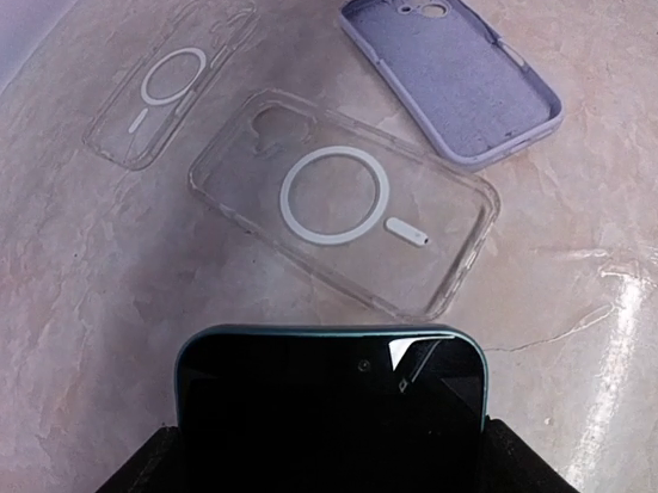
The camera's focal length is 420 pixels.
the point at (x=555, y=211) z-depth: 7.1 inches
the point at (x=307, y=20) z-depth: 10.4 inches
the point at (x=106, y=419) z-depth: 7.4 inches
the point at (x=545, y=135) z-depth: 7.6 inches
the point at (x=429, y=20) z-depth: 9.3 inches
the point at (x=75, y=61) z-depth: 12.6 inches
